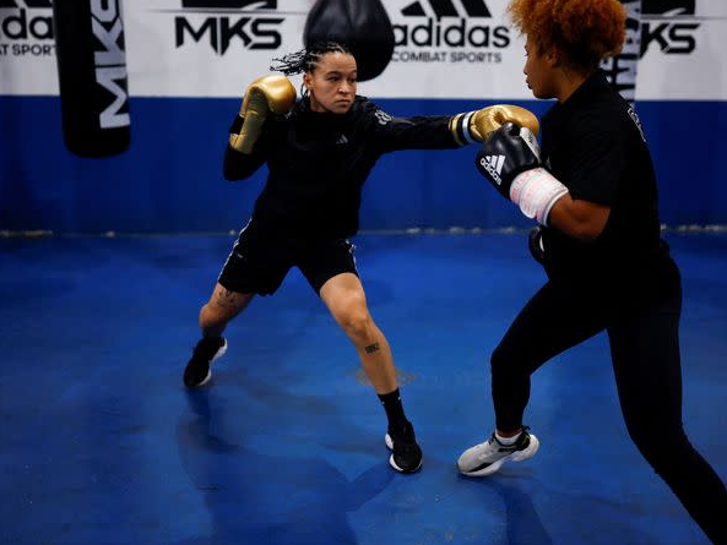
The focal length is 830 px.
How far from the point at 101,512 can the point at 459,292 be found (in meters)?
2.55

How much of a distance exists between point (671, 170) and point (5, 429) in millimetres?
4740

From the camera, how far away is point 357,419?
3022 millimetres

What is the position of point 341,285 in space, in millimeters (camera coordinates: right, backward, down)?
(-70, -2625, 43)

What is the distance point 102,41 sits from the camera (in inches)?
153

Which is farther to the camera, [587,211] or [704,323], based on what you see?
[704,323]

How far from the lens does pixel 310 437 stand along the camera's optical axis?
2.87 metres

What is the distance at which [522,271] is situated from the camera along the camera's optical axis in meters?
4.93

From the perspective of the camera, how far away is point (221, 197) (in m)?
5.66

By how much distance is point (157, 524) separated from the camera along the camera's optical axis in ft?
7.67

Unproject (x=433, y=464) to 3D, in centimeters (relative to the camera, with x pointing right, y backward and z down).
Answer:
(23, -269, 62)

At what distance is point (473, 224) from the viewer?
232 inches

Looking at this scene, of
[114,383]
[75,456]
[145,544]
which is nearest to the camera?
[145,544]

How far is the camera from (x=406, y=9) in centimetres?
541

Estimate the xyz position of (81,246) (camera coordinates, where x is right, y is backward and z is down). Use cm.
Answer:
(-181, -534, -17)

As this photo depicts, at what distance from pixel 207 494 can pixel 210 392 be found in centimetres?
77

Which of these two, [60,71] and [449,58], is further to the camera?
[449,58]

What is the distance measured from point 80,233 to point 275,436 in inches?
129

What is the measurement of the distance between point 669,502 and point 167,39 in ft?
13.7

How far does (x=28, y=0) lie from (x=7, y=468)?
3.56 m

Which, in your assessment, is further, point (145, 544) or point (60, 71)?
point (60, 71)

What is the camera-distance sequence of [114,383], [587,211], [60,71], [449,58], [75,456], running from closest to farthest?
[587,211]
[75,456]
[114,383]
[60,71]
[449,58]

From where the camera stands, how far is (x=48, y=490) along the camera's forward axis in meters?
2.51
